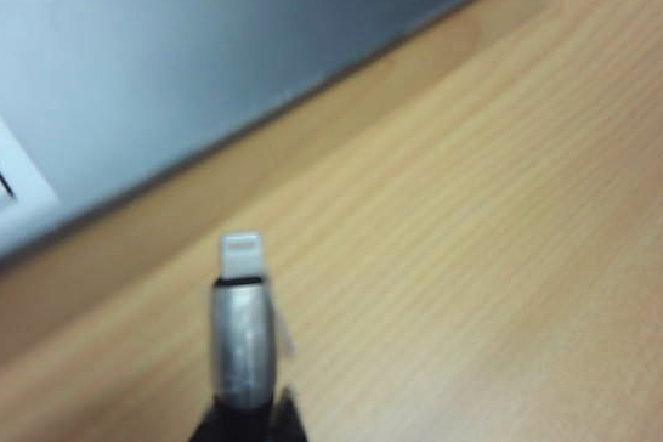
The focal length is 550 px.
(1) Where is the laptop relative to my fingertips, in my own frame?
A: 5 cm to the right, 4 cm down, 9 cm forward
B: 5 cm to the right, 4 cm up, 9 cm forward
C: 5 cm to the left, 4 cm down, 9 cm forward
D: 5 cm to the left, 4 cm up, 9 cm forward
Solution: D
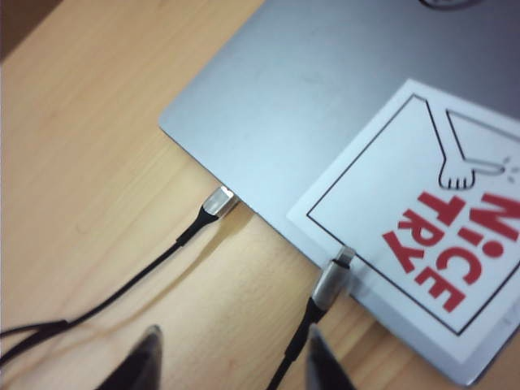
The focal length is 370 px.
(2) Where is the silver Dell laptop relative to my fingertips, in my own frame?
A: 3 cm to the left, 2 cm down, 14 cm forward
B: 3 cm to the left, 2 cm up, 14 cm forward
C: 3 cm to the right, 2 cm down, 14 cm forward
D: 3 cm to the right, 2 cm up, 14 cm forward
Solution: D
